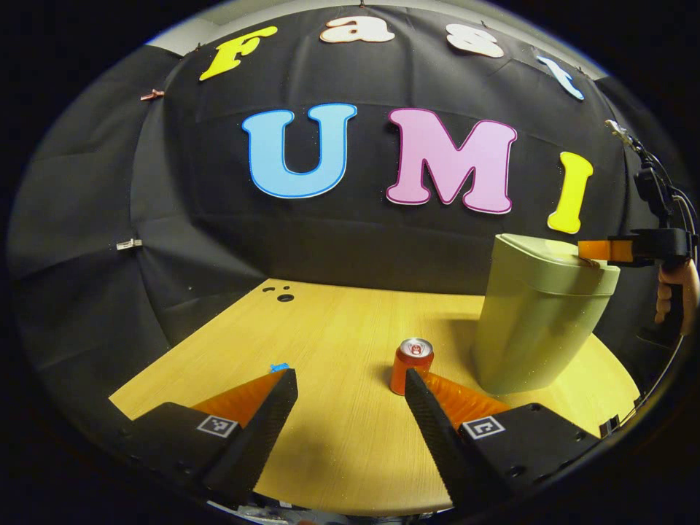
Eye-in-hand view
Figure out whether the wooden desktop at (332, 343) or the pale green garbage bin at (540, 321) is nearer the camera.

the pale green garbage bin

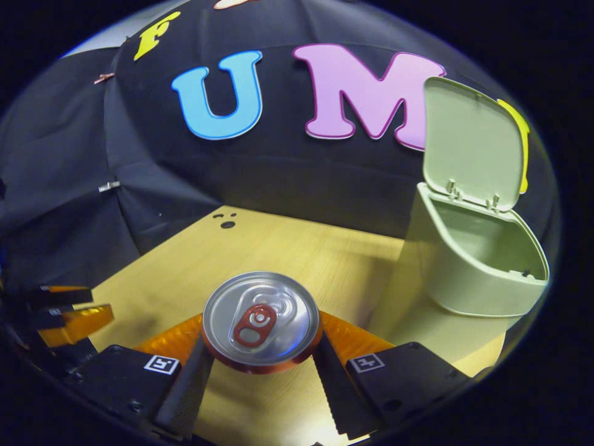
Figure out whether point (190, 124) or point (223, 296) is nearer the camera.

point (223, 296)

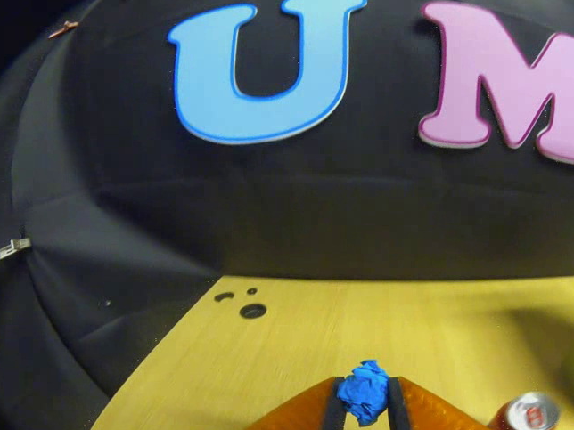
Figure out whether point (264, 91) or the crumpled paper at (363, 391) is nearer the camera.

the crumpled paper at (363, 391)

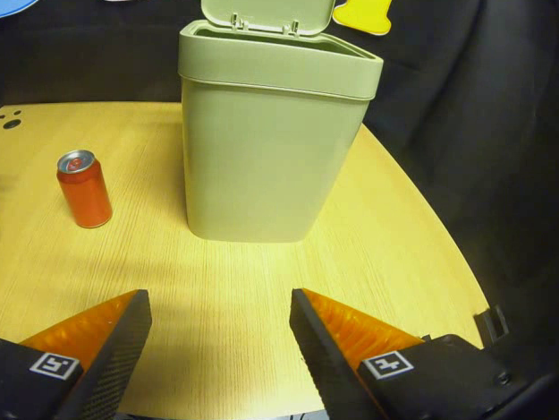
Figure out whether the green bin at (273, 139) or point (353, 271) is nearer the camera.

the green bin at (273, 139)

